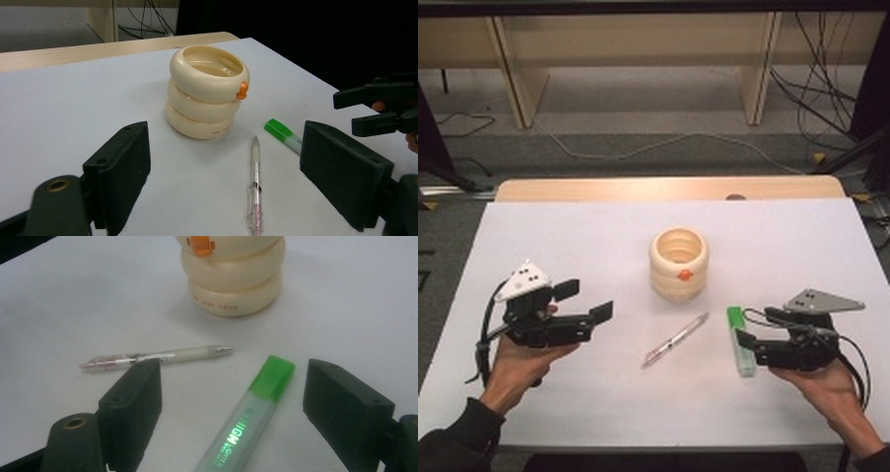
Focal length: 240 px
Q1. the depth at the green highlighter seen at (x=243, y=424) (cm)?
A1. 16.2 cm

Q2. the depth at pixel (x=320, y=349) (cm)?
A2. 20.9 cm

Q3. the depth at pixel (x=299, y=297) (cm)?
A3. 25.6 cm

